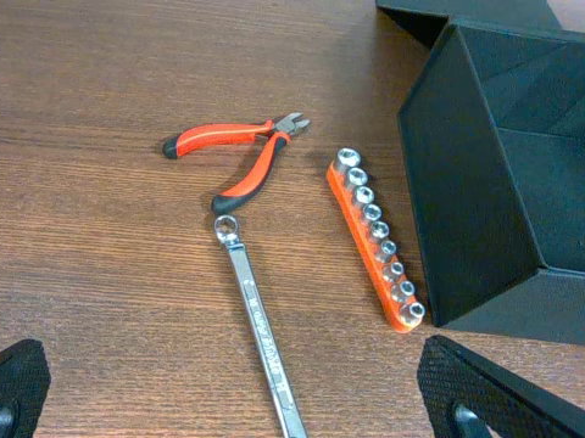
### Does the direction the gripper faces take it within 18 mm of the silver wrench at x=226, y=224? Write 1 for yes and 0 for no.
0

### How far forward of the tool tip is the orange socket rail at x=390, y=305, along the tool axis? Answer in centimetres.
10.9 cm

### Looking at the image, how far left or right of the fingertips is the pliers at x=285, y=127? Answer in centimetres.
Right: 3.7 cm

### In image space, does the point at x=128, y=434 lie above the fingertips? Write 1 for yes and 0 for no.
0

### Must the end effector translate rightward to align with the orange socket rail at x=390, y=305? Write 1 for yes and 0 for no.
1

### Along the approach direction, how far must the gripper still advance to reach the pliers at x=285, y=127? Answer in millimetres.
222 mm

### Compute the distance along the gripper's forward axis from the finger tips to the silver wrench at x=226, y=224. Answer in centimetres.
15.1 cm

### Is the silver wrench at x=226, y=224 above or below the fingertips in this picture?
Above

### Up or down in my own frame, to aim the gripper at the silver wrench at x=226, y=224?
Down

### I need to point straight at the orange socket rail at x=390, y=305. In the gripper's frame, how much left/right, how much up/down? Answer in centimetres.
Right: 8.8 cm, then down: 7.0 cm

